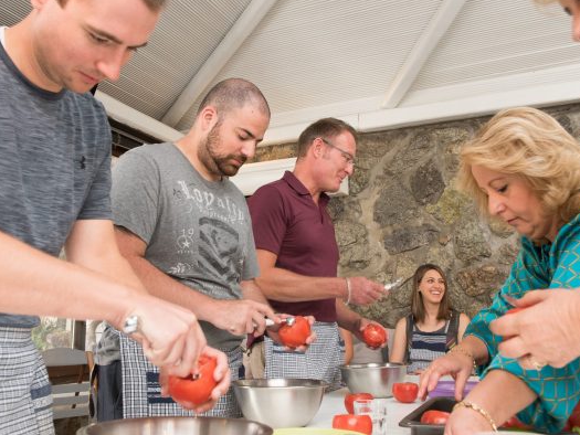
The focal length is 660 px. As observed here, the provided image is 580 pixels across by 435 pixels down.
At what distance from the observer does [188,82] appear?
5.22 metres

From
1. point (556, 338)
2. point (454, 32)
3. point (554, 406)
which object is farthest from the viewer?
point (454, 32)

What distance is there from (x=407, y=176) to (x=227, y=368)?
4.32 meters

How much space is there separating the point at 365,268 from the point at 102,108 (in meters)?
4.09

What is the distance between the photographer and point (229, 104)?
2.30 m

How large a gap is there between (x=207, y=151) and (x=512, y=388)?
49.8 inches

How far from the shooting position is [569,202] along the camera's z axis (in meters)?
1.62

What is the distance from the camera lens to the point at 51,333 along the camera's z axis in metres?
4.59

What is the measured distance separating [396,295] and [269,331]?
323cm

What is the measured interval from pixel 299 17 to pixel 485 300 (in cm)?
247

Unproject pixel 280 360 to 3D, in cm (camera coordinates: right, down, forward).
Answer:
(-4, 53, 249)

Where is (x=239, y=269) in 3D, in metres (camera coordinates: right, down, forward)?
(-0.17, 0.17, 2.20)

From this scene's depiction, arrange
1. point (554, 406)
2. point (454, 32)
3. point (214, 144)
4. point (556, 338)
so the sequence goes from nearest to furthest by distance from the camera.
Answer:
1. point (556, 338)
2. point (554, 406)
3. point (214, 144)
4. point (454, 32)

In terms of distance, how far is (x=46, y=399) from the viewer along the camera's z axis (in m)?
1.29

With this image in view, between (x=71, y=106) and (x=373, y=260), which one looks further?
(x=373, y=260)

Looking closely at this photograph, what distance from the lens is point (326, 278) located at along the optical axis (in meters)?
2.84

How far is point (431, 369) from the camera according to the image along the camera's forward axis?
1847mm

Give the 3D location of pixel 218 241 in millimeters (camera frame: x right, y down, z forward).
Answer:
(-223, 73, 2044)

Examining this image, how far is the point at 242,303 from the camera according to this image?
1.78 meters

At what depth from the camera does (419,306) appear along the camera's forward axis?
493 centimetres

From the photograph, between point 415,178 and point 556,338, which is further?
point 415,178

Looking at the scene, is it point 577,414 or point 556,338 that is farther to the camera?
point 577,414

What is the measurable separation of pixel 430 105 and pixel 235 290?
3461 millimetres
